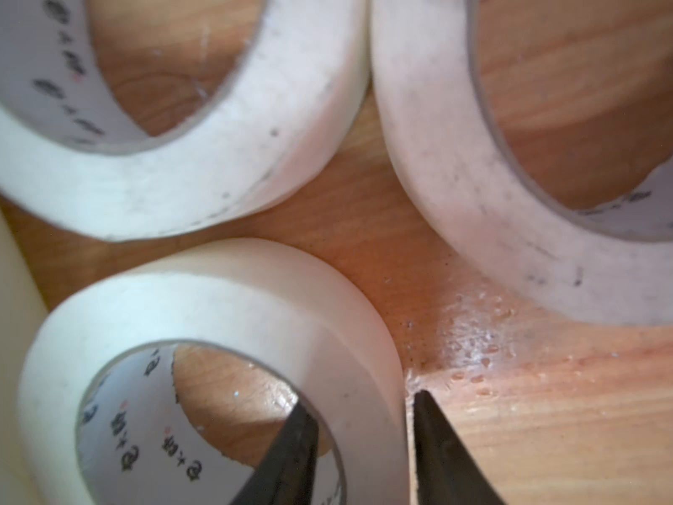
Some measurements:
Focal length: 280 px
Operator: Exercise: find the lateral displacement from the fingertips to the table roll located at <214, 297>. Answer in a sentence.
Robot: The left/right gap between the gripper fingers and the table roll located at <214, 297> measures 3.8 cm left.
